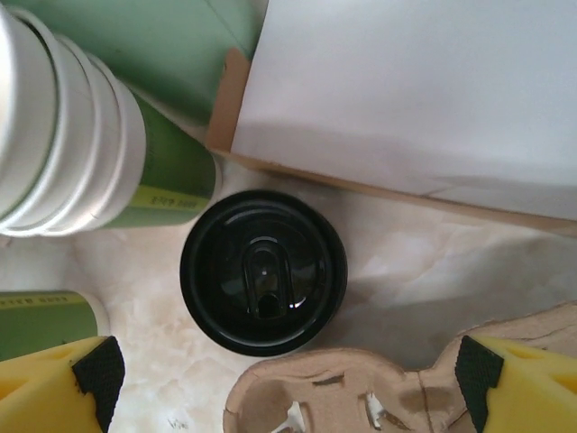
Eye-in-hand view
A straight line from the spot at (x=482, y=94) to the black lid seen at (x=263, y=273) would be 154 millimeters long.
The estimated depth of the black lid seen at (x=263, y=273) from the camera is 207 millimeters.
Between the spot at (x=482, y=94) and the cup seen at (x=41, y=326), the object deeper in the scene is the cup seen at (x=41, y=326).
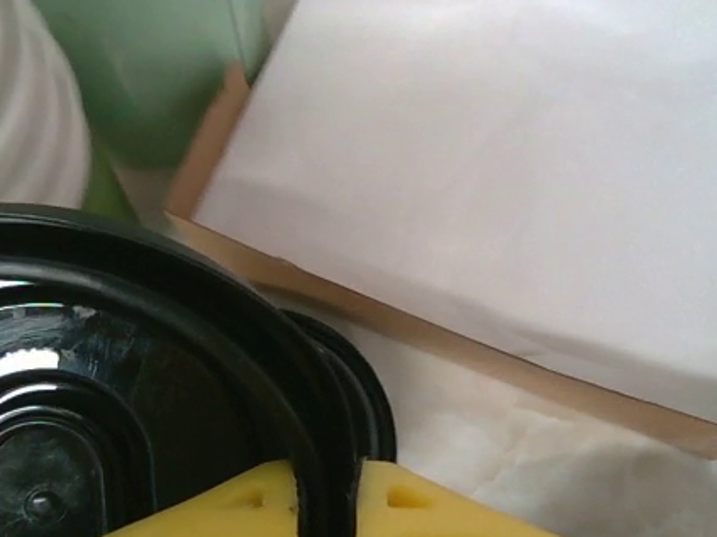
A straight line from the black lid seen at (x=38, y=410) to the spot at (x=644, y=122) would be 238 millimeters long.
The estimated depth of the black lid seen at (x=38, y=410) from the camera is 89 millimeters.
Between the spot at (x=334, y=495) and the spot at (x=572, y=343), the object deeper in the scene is the spot at (x=572, y=343).
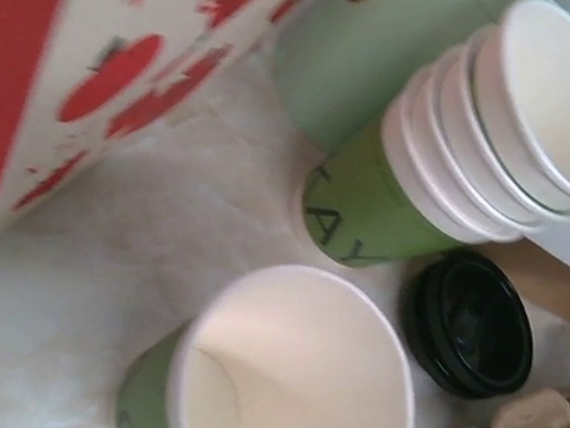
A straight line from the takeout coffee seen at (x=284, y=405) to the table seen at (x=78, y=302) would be 103 millimeters long.
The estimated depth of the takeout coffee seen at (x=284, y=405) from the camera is 247 millimeters.
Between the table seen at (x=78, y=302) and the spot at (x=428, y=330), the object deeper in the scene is the spot at (x=428, y=330).
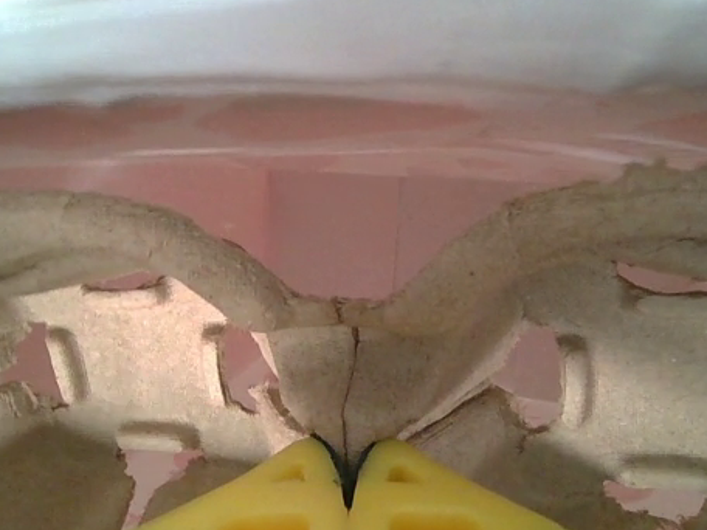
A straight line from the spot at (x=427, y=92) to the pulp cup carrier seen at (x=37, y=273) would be 257 millimeters long.
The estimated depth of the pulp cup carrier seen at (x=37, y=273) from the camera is 97 millimeters.
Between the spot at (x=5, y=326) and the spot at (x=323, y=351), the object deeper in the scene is the spot at (x=5, y=326).
